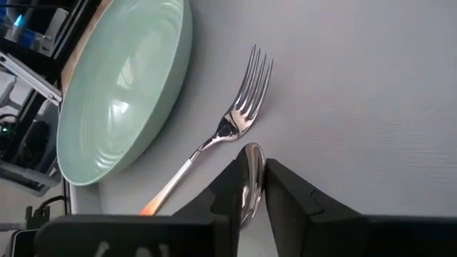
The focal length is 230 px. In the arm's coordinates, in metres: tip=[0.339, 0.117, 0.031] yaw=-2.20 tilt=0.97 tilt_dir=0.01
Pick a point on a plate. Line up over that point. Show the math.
Plate: at (126, 82)
Going straight down, the gripper lands at: (254, 170)
Error right in the picture ~ -0.205 m
Error up in the picture ~ 0.141 m
Picture right, in the arm's axes = (cos(yaw), sin(yaw)) = (cos(-2.20), sin(-2.20)) = (-0.589, -0.808)
Picture up, in the arm's axes = (-sin(yaw), cos(yaw)) = (0.808, -0.589)
Move = error right * picture right + error up * picture up = -0.205 * (-0.589, -0.808) + 0.141 * (0.808, -0.589) = (0.235, 0.083) m
Target = tip + move = (0.339, 0.117) + (0.235, 0.083) = (0.574, 0.200) m
Distance to move = sqrt(0.235**2 + 0.083**2) = 0.249 m
Already lined up (within 0.02 m)? 0.249 >= 0.02, so no
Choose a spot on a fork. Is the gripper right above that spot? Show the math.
Fork: at (235, 123)
Going straight down, the gripper lands at: (254, 170)
Error right in the picture ~ -0.033 m
Error up in the picture ~ 0.042 m
Picture right, in the arm's axes = (cos(yaw), sin(yaw)) = (cos(-2.20), sin(-2.20)) = (-0.589, -0.808)
Picture up, in the arm's axes = (-sin(yaw), cos(yaw)) = (0.808, -0.589)
Move = error right * picture right + error up * picture up = -0.033 * (-0.589, -0.808) + 0.042 * (0.808, -0.589) = (0.053, 0.002) m
Target = tip + move = (0.339, 0.117) + (0.053, 0.002) = (0.392, 0.119) m
Distance to move = sqrt(0.053**2 + 0.002**2) = 0.053 m
Lined up (within 0.02 m)? 0.053 >= 0.02, so no
